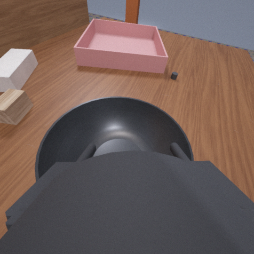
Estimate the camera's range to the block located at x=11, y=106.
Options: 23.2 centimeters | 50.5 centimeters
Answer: 23.2 centimeters
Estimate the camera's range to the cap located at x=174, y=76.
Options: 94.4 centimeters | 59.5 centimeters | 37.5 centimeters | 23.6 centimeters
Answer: 37.5 centimeters
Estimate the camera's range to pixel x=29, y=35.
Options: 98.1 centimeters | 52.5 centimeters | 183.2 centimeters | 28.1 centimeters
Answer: 52.5 centimeters
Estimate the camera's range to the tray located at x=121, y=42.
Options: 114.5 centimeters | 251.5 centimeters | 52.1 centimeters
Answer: 52.1 centimeters
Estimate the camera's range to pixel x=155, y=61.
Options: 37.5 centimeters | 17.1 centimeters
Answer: 37.5 centimeters
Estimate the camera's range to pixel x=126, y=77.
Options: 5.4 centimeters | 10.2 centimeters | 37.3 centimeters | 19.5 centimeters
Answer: 37.3 centimeters
